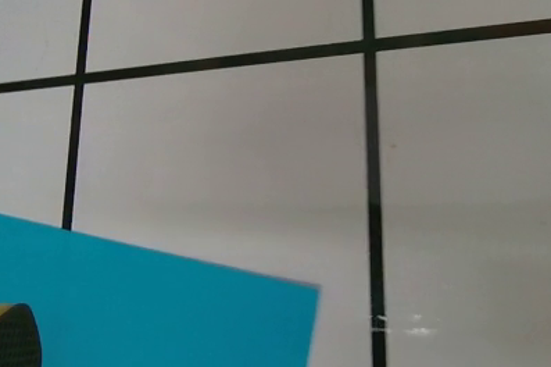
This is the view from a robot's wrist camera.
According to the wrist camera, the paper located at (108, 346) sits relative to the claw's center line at 5.8 cm down.
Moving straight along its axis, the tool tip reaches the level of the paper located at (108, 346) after 4.8 cm.
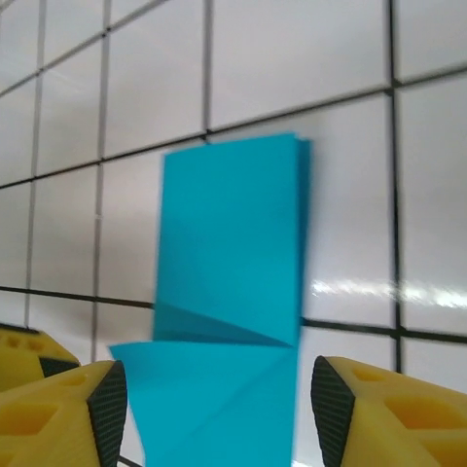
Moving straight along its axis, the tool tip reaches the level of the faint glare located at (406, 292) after 5.7 cm.
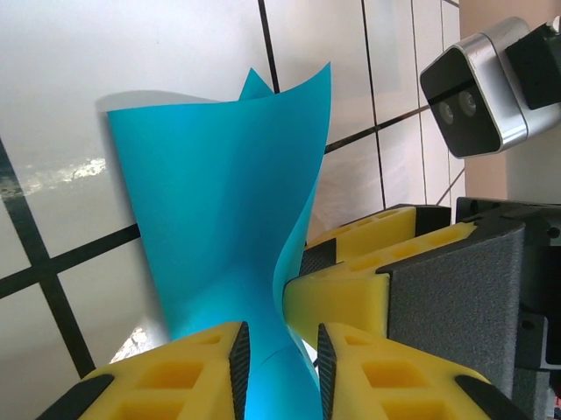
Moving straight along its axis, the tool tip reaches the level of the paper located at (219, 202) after 3.7 cm.
